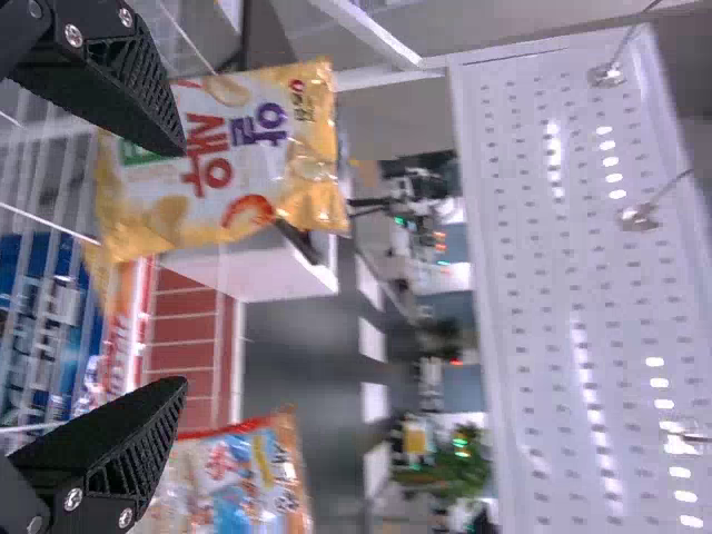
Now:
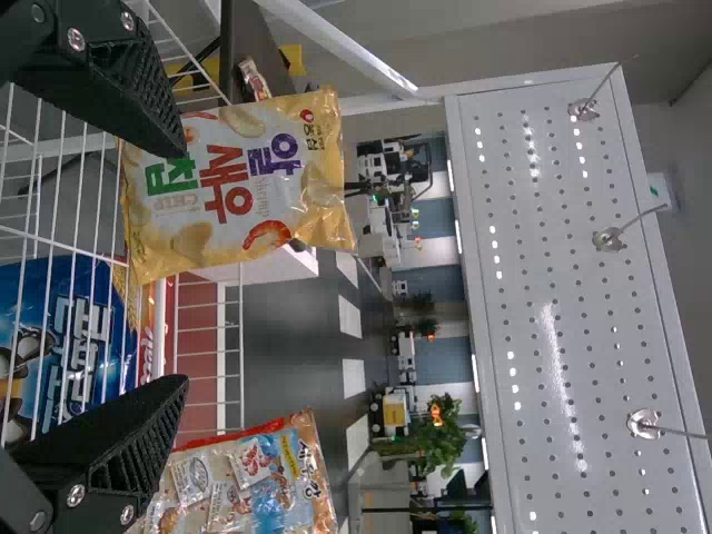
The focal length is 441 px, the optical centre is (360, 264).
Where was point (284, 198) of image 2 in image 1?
[267, 171]
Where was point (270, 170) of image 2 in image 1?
[253, 141]
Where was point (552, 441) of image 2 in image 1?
[571, 453]
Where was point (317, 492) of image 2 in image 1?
[293, 504]
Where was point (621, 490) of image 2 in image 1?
[657, 519]
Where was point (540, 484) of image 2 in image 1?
[556, 507]
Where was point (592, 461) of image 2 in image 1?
[621, 480]
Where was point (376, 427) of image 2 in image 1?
[397, 455]
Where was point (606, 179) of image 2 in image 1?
[634, 150]
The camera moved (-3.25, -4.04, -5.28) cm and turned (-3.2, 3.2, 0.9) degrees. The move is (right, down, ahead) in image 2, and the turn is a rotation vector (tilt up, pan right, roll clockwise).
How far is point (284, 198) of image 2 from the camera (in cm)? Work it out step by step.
In image 1: (267, 171)
Lens distortion: small
With the camera's turn undone = (267, 171) rotated by (3.2, -3.2, -0.9) degrees = (238, 145)
Disparity in y = 145 - 198 = -53 px
Pixels from centre = 145 - 264 = -119 px
Depth = (focal length * move down - pixels from centre * move ahead) / disparity = (441 * (-4.04) - (-119) * (-5.28)) / (-53) = (-1781.64 - 628.32) / (-53) = -2409.96 / (-53) = 45.5 cm
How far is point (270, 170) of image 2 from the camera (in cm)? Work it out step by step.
In image 1: (253, 141)
Lens distortion: small
With the camera's turn undone = (253, 141) rotated by (3.2, -3.2, -0.9) degrees = (222, 114)
Disparity in y = 114 - 170 = -56 px
Pixels from centre = 114 - 264 = -150 px
Depth = (focal length * move down - pixels from centre * move ahead) / disparity = (441 * (-4.04) - (-150) * (-5.28)) / (-56) = (-1781.64 - 792) / (-56) = -2573.64 / (-56) = 46.0 cm
